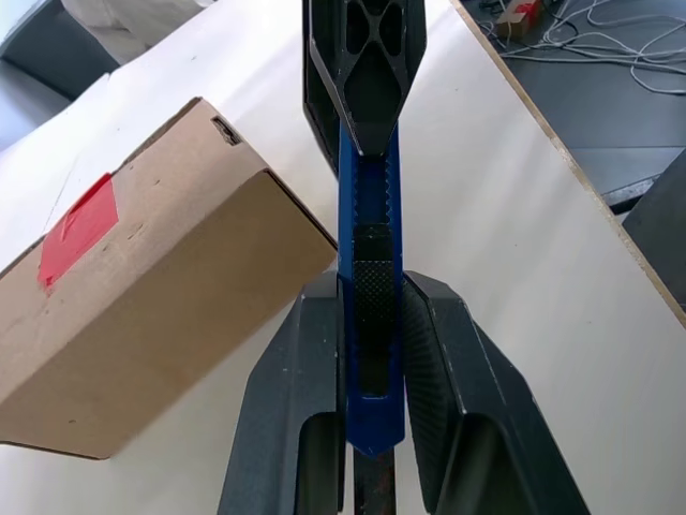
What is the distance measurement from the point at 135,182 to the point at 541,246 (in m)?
0.178

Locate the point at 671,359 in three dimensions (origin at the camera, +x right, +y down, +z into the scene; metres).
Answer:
(0.091, 0.028, 0.116)

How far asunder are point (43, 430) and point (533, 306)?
198 mm

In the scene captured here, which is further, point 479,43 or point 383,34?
point 479,43

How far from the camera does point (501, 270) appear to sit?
15.7cm

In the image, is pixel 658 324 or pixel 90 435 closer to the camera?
pixel 658 324

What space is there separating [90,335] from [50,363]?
0.055 feet

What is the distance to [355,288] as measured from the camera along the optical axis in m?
0.092

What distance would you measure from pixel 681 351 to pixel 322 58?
124mm

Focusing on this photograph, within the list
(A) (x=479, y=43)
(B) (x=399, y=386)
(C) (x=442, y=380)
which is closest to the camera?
(C) (x=442, y=380)

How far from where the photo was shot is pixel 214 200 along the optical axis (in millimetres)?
152

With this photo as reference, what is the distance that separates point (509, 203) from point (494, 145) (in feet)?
0.125

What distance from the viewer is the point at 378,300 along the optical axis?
0.091 m

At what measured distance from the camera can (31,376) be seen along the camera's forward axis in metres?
0.154

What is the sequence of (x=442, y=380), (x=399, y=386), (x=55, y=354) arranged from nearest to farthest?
(x=442, y=380) < (x=399, y=386) < (x=55, y=354)

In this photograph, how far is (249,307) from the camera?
18.3 centimetres

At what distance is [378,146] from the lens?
102 mm

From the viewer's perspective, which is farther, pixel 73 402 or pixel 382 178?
pixel 73 402

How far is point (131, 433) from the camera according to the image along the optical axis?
202 mm

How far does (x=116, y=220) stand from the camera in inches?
7.29

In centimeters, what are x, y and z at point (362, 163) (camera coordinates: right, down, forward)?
(0.5, -2.4, 10.5)

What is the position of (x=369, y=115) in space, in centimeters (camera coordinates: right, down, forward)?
(0.7, -3.4, 10.1)
